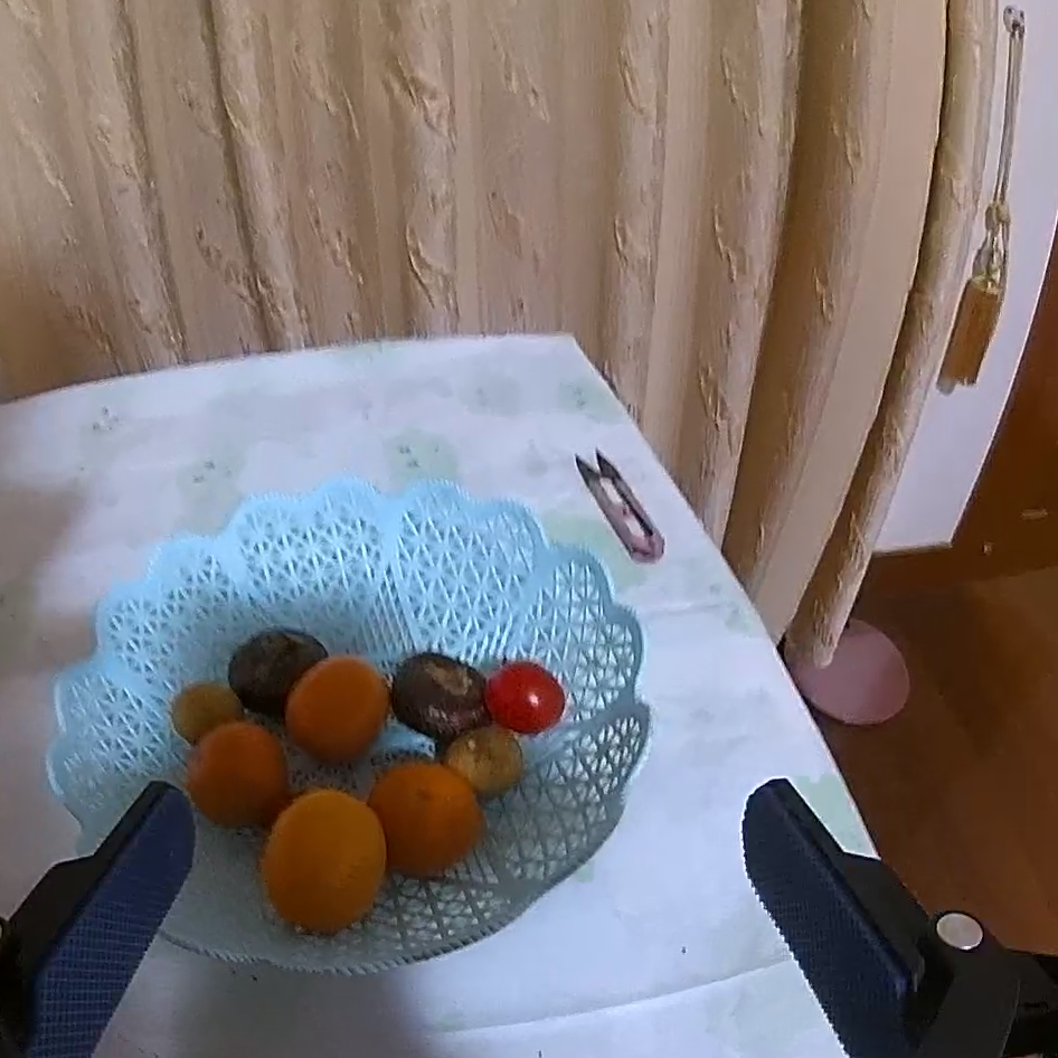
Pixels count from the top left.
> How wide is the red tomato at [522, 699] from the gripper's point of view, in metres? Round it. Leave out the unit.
0.03
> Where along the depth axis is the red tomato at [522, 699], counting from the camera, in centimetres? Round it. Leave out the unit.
24
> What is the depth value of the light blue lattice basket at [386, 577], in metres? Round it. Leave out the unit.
0.31
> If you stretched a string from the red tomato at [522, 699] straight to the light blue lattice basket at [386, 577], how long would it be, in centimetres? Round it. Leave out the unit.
10
